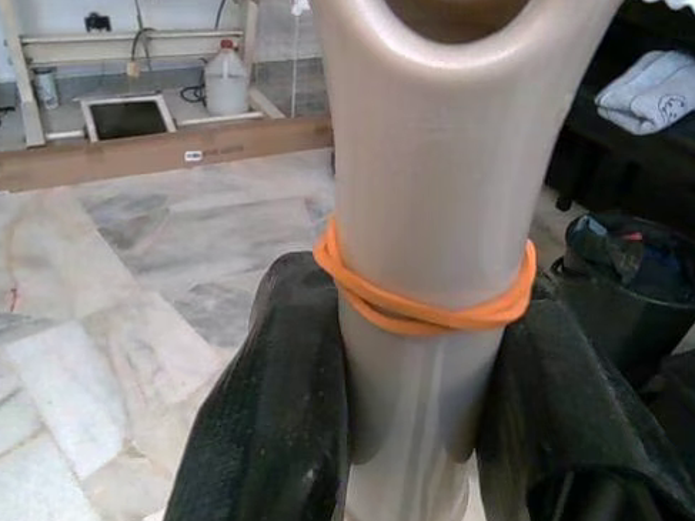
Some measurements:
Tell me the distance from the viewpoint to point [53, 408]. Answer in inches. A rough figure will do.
40
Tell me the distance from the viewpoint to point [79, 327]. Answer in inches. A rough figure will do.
46
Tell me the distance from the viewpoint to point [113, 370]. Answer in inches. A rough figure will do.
43
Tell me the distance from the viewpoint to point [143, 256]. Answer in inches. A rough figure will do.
54
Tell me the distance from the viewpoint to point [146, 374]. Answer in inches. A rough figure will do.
43
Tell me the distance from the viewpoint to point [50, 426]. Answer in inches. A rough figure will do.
39
